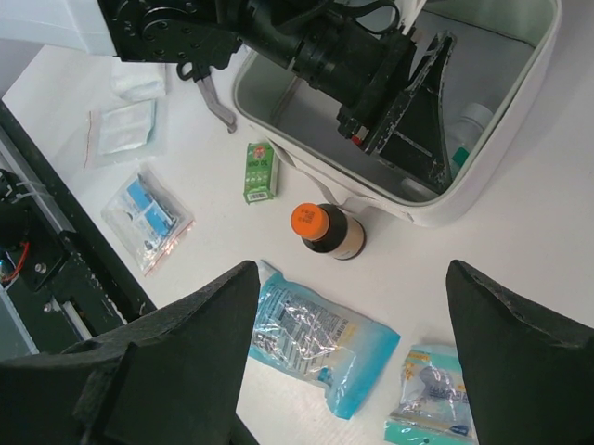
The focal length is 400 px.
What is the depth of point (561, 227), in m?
0.355
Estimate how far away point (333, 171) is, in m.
0.353
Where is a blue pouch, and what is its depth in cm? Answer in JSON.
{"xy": [319, 342], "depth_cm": 38.5}
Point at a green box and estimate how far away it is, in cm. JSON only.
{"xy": [262, 159], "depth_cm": 44.4}
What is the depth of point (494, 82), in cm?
39.6
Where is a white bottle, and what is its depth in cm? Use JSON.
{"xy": [464, 132], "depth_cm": 35.3}
